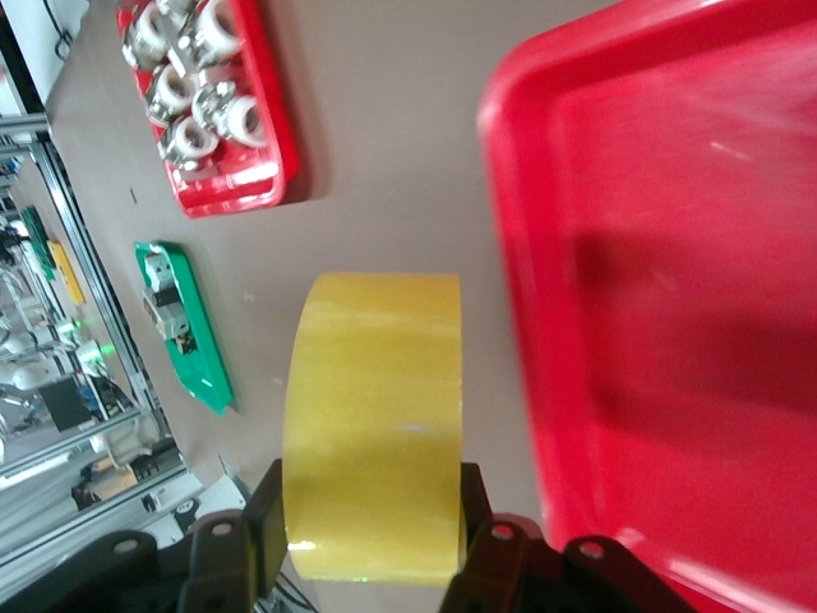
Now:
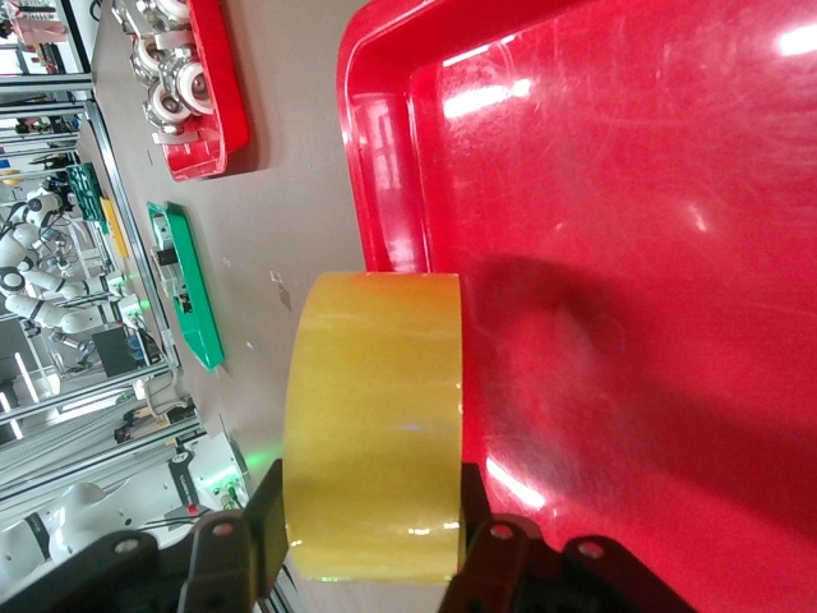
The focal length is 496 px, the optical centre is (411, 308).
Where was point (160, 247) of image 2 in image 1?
[154, 287]
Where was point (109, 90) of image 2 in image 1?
[73, 130]
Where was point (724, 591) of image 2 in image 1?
out of view
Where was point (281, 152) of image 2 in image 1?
[348, 181]
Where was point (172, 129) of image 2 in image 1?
[193, 165]
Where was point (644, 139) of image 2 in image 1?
out of view
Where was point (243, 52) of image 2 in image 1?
[298, 83]
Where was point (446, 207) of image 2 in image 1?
[597, 223]
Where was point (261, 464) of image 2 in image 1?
hidden
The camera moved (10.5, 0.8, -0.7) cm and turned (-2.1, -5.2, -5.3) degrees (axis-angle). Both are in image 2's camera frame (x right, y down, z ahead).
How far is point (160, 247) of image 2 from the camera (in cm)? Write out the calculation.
Same point in image 1: (154, 287)
Lens distortion: small
Without the rotation = (154, 287) rotated by (2.1, 5.2, 5.3) degrees = (212, 249)
Disparity in x = 212 - 160 = 52 px
Pixels from centre = 212 - 411 = -199 px
Depth = (focal length × move right - pixels from centre × move ahead) / disparity = (496 × 10.5 - (-199) × (-0.7)) / 52 = (5208 - 139.3) / 52 = 5068.7 / 52 = 97.5 cm
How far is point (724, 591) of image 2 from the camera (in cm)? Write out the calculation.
Same point in image 1: out of view, so can't triangulate
Depth by eye ≈ 18.0 cm
